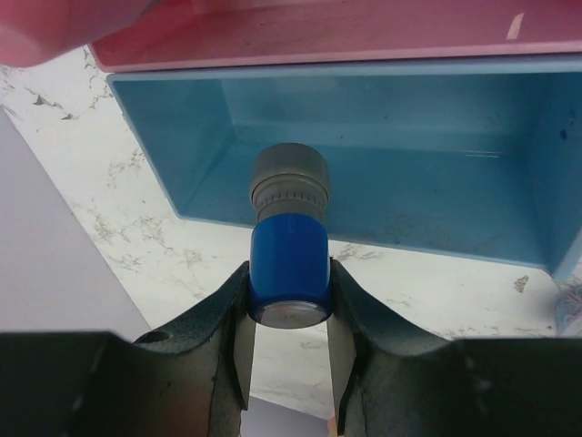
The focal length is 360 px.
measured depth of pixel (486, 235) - 139 millimetres.
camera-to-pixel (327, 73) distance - 105 millimetres.
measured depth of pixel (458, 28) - 101 millimetres.
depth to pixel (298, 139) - 207 millimetres.
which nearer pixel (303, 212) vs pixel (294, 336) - Pixel (303, 212).
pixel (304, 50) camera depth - 108 millimetres.
